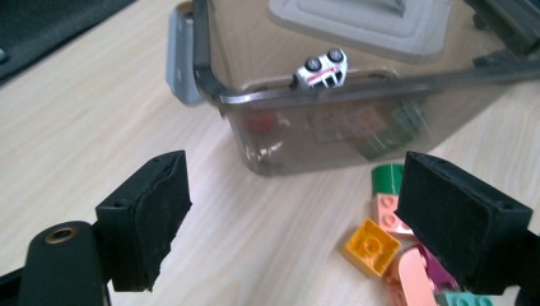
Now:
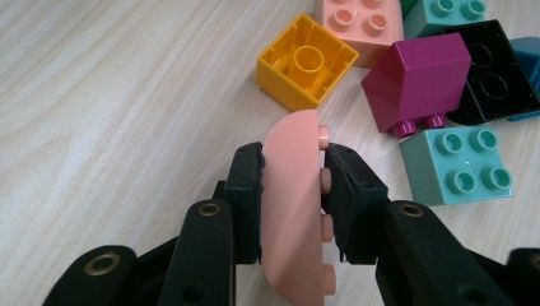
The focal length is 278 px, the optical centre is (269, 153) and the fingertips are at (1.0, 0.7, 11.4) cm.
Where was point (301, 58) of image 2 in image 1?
[368, 245]
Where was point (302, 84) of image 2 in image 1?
[370, 262]
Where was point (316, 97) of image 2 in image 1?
[378, 271]
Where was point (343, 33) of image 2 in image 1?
[391, 228]
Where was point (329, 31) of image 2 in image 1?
[383, 228]
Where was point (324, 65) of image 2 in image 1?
[381, 250]
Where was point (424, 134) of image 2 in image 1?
[445, 296]
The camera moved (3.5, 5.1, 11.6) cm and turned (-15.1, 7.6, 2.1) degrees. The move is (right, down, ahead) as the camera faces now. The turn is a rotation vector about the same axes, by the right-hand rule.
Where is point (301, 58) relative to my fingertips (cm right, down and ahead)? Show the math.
In image 1: (368, 245)
Lens distortion: small
Corrected for the turn = (368, 245) rotated by (15.1, -7.6, -2.1) degrees = (326, 164)
Parallax in y = 164 - 58 = 106 px
Pixels from centre = 164 - 153 = 11 px
Depth = (focal length · move down - pixels from centre · move ahead) / parallax = (278 · 5.1 - 11 · 11.6) / 106 = (1417.8 - 127.6) / 106 = 1290.2 / 106 = 12.2 cm
Right of the camera = (x - centre x) · depth / focal length = (301 - 269) · 12.2 / 278 = 1.4 cm
Down from the camera = (y - centre y) · depth / focal length = (58 - 153) · 12.2 / 278 = -4.2 cm
From the fingertips = (right, down, depth) - fingertips = (1.4, -4.2, 12.2) - (1.0, 0.7, 11.4) = (0.4, -4.9, 0.8) cm
Would closing now pinch that exact spot? no
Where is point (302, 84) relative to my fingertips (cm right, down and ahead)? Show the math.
In image 1: (370, 262)
Lens distortion: small
Corrected for the turn = (370, 262) rotated by (15.1, -7.6, -2.1) degrees = (327, 179)
Parallax in y = 179 - 84 = 95 px
Pixels from centre = 179 - 153 = 26 px
Depth = (focal length · move down - pixels from centre · move ahead) / parallax = (278 · 5.1 - 26 · 11.6) / 95 = (1417.8 - 301.6) / 95 = 1116.2 / 95 = 11.7 cm
Right of the camera = (x - centre x) · depth / focal length = (302 - 269) · 11.7 / 278 = 1.4 cm
Down from the camera = (y - centre y) · depth / focal length = (84 - 153) · 11.7 / 278 = -2.9 cm
From the fingertips = (right, down, depth) - fingertips = (1.4, -2.9, 11.7) - (1.0, 0.7, 11.4) = (0.4, -3.6, 0.3) cm
Would closing now pinch that exact spot? no
